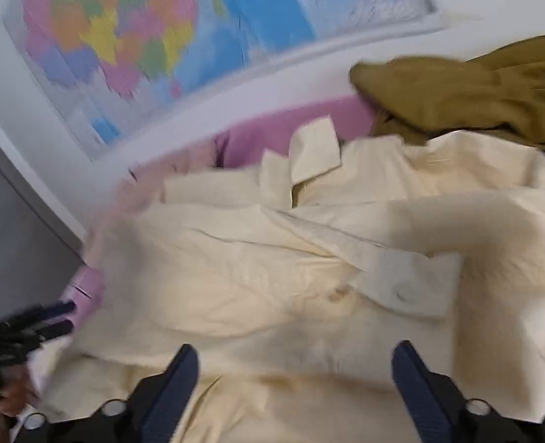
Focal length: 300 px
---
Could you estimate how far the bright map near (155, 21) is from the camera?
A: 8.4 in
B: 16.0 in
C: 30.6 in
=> B
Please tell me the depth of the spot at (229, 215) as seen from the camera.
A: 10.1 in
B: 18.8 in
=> A
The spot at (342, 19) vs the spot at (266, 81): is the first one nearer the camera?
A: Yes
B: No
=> A
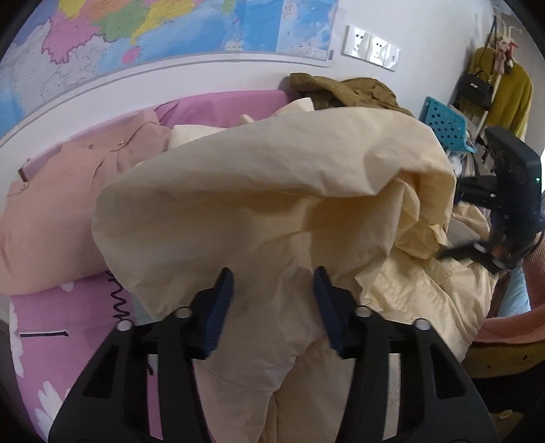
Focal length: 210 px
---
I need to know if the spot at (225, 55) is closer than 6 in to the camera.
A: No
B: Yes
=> A
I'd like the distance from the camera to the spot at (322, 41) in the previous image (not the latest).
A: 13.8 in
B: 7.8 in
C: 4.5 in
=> A
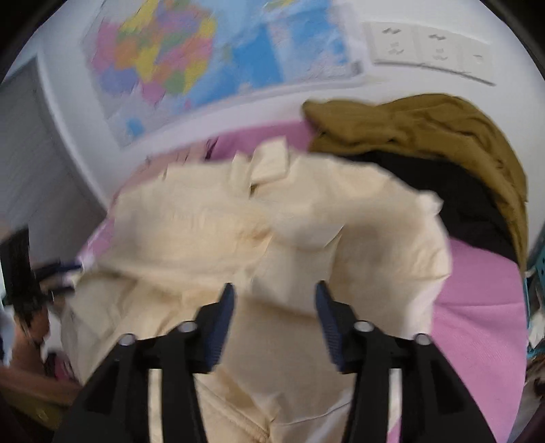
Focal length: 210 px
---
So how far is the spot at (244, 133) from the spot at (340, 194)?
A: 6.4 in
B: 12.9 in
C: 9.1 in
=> B
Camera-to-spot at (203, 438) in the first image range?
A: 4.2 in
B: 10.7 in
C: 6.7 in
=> C
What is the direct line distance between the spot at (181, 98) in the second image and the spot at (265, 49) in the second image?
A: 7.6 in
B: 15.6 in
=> A
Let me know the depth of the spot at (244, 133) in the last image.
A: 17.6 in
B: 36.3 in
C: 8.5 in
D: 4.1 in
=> A
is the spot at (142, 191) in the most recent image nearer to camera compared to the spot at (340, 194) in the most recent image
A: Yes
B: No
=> B
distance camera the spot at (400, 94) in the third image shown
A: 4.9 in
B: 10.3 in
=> B
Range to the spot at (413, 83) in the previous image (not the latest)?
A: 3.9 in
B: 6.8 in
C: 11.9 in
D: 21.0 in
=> D
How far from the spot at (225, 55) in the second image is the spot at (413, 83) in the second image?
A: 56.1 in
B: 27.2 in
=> B
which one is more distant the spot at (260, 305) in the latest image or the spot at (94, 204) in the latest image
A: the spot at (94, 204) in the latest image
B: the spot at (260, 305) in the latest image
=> A
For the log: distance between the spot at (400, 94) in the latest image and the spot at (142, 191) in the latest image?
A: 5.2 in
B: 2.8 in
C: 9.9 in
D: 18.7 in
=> D
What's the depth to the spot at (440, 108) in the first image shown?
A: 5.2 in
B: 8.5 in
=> B
